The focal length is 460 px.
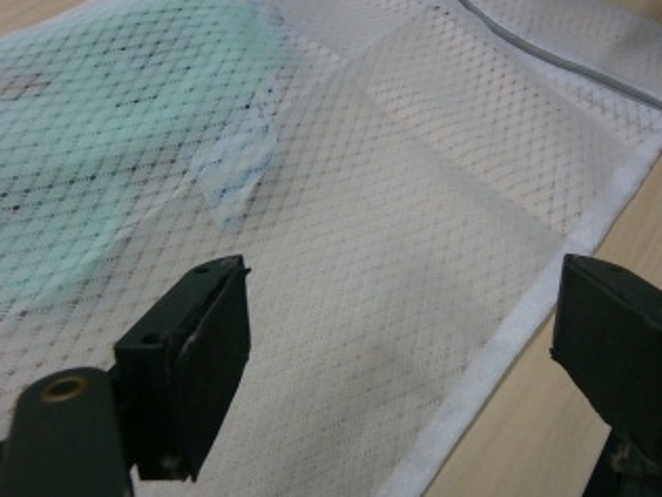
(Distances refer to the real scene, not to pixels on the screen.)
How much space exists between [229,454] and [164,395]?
0.311 ft

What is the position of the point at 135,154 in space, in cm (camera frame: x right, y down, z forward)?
(-8.4, -4.1, 20.3)

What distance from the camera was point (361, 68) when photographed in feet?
0.821

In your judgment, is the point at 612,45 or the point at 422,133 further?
the point at 612,45

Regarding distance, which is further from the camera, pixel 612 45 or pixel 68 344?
pixel 612 45

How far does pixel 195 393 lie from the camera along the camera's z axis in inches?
2.90

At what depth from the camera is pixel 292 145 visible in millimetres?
218

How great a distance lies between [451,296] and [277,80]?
13.5cm

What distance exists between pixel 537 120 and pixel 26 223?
0.800 feet

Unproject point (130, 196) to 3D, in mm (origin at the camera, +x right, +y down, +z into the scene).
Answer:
(-83, -22, 198)

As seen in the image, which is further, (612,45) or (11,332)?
(612,45)

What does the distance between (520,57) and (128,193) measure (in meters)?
0.226

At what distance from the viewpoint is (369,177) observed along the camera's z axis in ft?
0.698

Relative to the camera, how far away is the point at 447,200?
20.7 centimetres

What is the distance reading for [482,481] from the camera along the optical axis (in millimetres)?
147

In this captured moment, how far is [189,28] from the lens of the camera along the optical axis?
0.227 metres

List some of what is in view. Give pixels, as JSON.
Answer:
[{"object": "mesh", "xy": [384, 313]}]

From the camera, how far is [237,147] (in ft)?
0.687
